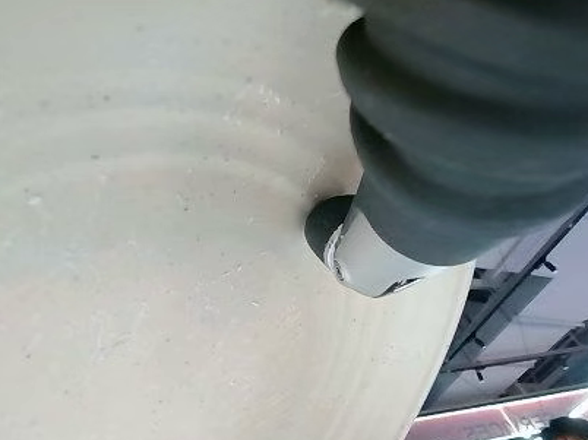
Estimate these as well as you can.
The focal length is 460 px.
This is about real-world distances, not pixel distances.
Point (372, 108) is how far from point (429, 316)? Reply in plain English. Around 0.102 meters, point to point.
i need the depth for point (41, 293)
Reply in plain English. Roughly 0.095 meters from the viewpoint.
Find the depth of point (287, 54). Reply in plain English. The camera is 0.088 meters from point (287, 54).
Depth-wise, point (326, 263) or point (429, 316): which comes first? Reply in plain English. The closer one is point (326, 263).
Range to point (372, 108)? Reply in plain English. I'd say 0.072 meters.
